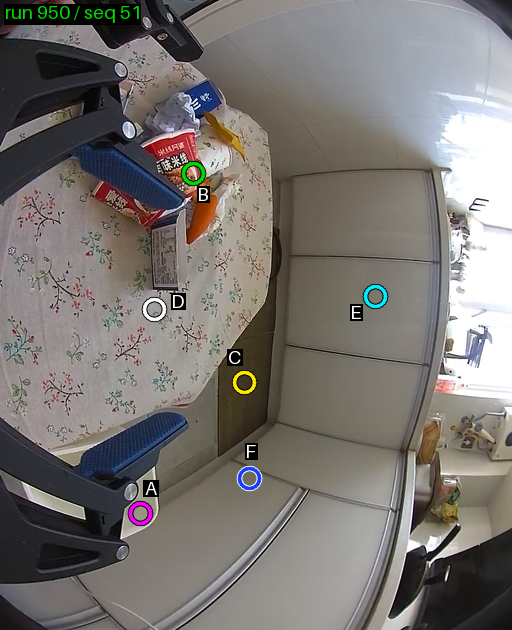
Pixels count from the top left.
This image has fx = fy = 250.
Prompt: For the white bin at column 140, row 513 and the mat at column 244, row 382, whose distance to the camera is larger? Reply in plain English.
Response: The mat is farther.

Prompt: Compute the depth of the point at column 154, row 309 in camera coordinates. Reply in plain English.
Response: It's about 33.2 centimetres away.

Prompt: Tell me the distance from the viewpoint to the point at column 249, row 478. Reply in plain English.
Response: Maybe 74.8 centimetres.

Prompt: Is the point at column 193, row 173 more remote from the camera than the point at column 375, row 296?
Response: no

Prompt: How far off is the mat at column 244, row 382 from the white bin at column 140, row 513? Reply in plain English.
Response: roughly 73.7 centimetres

